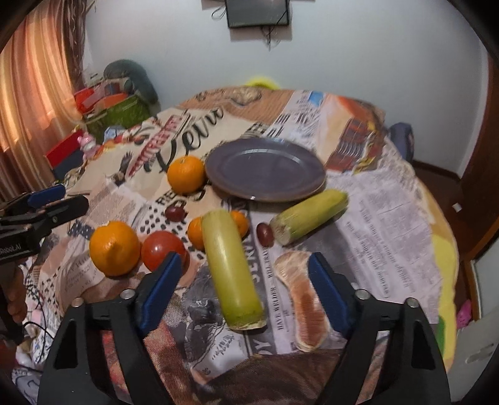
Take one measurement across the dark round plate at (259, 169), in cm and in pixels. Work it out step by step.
True size ~ 19.0 cm
Edge pixels: (205, 163), (325, 176)
Apparent size = sqrt((325 - 205)**2 + (176 - 163)**2) = 121 px
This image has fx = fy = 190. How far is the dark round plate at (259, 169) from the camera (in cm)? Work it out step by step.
Distance from the camera = focal length * true size / apparent size = 190 * 19.0 / 121 = 29.8 cm
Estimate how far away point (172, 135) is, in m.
0.436
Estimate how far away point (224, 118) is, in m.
0.467
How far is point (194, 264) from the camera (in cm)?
19.7
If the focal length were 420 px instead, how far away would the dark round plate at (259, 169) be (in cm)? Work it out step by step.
Distance from the camera = focal length * true size / apparent size = 420 * 19.0 / 121 = 66.0 cm
